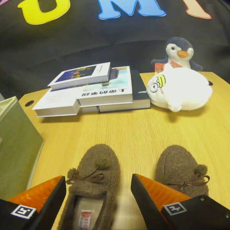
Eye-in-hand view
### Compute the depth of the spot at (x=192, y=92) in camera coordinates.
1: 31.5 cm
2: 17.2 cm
1

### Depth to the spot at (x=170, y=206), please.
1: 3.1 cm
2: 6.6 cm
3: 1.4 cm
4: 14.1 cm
2

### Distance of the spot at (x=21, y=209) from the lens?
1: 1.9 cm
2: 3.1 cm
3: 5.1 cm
3

